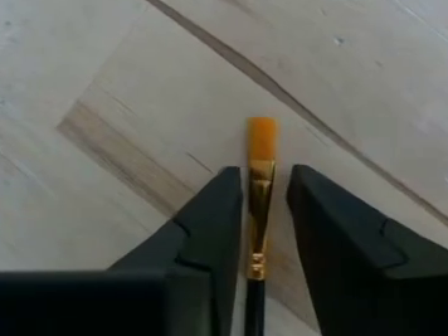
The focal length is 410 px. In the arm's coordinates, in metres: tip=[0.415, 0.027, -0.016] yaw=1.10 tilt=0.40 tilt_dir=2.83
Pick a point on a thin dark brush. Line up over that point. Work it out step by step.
Thin dark brush: at (261, 179)
Going straight down, the gripper lands at: (276, 189)
Offset right in the picture ≈ -0.004 m
Offset up in the picture ≈ 0.003 m
Picture right, in the arm's axes = (cos(yaw), sin(yaw)) = (cos(1.10), sin(1.10)) = (0.454, 0.891)
Picture up, in the arm's axes = (-sin(yaw), cos(yaw)) = (-0.891, 0.454)
Move = offset right × picture right + offset up × picture up = -0.004 × (0.454, 0.891) + 0.003 × (-0.891, 0.454) = (-0.004, -0.002) m
Goal = tip + move = (0.415, 0.027) + (-0.004, -0.002) = (0.411, 0.025) m
Distance to move = √((-0.004)² + (-0.002)²) = 0.004 m
Lined up already (within 0.02 m)? 0.004 < 0.02, so yes
